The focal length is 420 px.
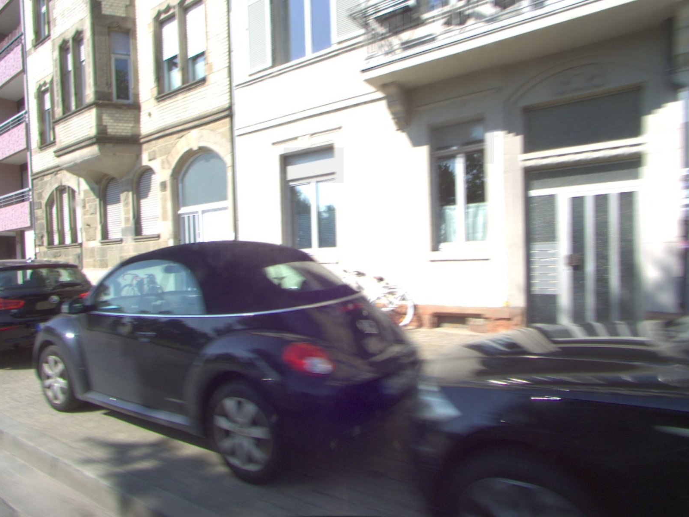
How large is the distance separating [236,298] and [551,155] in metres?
5.26

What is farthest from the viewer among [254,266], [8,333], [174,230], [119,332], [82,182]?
[82,182]

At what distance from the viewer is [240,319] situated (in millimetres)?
2727

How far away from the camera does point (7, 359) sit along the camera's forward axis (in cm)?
613

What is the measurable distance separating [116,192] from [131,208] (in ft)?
4.29

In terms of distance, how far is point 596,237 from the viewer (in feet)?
19.8

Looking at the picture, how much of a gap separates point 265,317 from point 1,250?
84.9 ft

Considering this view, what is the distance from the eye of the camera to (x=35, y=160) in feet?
50.5

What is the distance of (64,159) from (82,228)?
2256mm

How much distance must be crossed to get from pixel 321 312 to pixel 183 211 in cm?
904

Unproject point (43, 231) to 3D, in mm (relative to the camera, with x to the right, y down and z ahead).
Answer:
(-10915, -951, 15114)

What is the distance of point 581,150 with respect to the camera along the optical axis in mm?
5989

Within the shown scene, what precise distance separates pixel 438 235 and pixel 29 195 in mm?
19968

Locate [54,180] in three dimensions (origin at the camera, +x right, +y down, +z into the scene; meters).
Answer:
(-10.07, -2.58, 14.53)

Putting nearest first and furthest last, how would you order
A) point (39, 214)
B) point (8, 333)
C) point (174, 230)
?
point (8, 333)
point (174, 230)
point (39, 214)

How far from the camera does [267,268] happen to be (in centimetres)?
313

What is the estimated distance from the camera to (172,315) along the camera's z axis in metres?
3.00

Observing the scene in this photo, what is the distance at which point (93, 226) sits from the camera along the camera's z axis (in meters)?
13.1

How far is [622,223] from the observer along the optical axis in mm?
5882

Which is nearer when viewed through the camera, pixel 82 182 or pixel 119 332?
pixel 119 332

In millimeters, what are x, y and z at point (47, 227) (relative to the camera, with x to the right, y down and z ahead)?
(-10644, -1048, 14938)

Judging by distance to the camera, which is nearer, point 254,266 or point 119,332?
point 254,266

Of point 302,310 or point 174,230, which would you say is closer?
point 302,310
